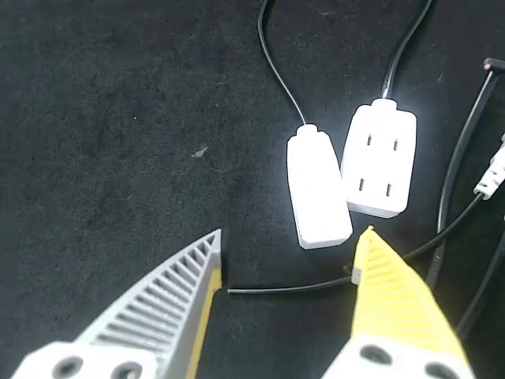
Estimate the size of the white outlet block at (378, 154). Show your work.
Actual size ≈ 5.5 cm
Opposite edges: (370, 214), (386, 99)
Apparent size = sqrt((386 - 370)^2 + (214 - 99)^2) = 116 px
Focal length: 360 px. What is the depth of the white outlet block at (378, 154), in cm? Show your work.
Depth = focal length * actual size / apparent size = 360 * 5.5 / 116 = 17.1 cm
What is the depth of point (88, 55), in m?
0.199
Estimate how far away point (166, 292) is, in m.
0.097
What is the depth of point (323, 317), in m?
0.161
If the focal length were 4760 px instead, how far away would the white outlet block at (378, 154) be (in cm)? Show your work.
Depth = focal length * actual size / apparent size = 4760 * 5.5 / 116 = 225.7 cm
